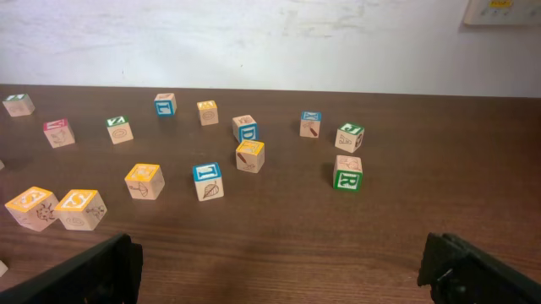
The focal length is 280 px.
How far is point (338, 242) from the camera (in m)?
0.275
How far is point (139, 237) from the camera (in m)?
0.089
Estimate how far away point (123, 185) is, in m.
0.345
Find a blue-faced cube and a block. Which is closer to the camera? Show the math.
Blue-faced cube: pixel (164, 100), depth: about 48.9 cm
Block: pixel (30, 207), depth: about 27.3 cm
Compare the depths: 27.3 < 48.9
Answer: block
